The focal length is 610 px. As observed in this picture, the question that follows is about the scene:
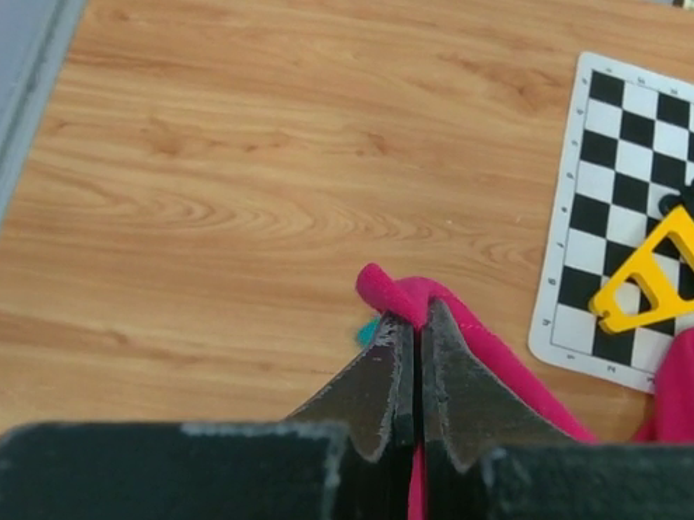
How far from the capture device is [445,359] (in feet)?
0.330

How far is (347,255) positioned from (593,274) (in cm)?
22.0

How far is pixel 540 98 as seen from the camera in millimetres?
580

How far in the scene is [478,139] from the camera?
0.561 meters

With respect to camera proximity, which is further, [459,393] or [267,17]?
[267,17]

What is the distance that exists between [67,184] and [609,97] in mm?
508

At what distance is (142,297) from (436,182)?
0.264 meters

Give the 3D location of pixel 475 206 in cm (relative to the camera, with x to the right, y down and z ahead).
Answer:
(11.7, -4.8, 53.9)

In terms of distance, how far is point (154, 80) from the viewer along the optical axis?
564 millimetres

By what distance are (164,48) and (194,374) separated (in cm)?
30.2

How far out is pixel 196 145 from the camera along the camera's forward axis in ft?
1.788

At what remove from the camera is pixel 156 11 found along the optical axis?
588mm

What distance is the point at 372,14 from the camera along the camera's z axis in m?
0.601

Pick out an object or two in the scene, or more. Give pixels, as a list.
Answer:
- cloth [478, 346]

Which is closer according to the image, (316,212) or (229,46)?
(316,212)

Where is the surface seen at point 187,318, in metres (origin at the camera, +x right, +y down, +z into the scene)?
(-0.123, 0.046, 0.497)

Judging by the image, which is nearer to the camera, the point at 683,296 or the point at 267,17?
the point at 683,296

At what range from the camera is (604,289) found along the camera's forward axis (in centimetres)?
50.0
